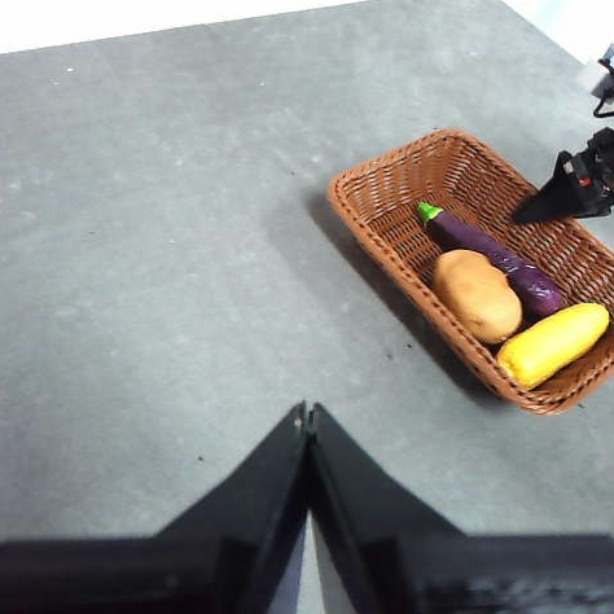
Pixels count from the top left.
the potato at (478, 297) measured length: 9.8 cm.
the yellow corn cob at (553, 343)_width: 4.3 cm.
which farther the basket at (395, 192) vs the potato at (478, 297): The basket.
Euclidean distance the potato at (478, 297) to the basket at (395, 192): 16.2 cm.
